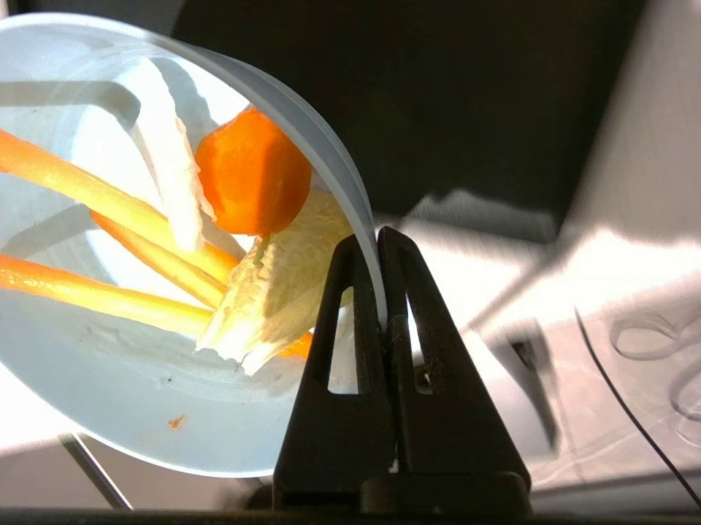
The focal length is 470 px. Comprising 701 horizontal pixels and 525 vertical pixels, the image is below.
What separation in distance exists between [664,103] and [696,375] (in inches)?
48.76

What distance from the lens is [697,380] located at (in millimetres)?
1164

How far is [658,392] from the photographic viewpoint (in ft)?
3.917

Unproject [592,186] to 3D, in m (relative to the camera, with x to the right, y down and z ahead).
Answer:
(0.113, -0.036, 0.221)

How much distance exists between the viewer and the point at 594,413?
1.248 meters

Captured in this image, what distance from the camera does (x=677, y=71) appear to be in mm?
203

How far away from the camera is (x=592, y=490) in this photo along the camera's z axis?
133.4cm

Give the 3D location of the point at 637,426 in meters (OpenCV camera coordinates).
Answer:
(0.749, 0.431, 1.228)

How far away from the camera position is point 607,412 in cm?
124.2

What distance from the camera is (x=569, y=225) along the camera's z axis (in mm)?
228

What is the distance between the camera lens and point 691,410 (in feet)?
3.937

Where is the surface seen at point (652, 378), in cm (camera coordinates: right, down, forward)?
(75.7, 29.2, 118.1)

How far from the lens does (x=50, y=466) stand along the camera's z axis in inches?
34.22

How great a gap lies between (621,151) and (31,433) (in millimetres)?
390
